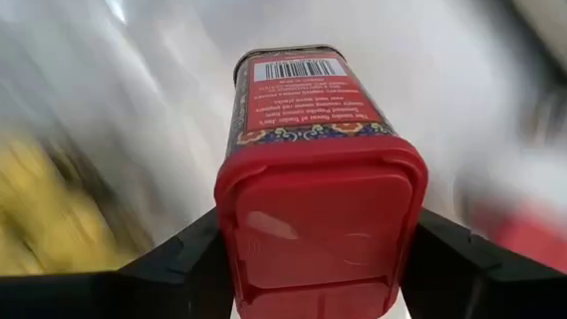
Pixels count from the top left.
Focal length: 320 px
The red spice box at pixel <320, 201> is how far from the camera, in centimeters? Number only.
6.8
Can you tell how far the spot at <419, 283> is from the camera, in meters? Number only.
0.081
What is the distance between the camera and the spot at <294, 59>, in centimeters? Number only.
11.5
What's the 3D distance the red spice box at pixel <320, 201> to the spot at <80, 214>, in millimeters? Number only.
202
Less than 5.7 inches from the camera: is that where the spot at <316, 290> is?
yes
